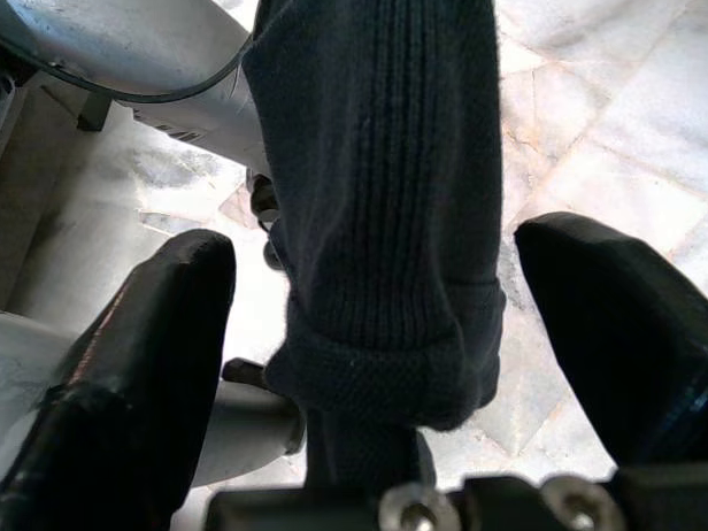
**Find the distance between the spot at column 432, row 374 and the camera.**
6.7 cm

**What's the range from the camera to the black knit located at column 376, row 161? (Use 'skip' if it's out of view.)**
6.2 cm

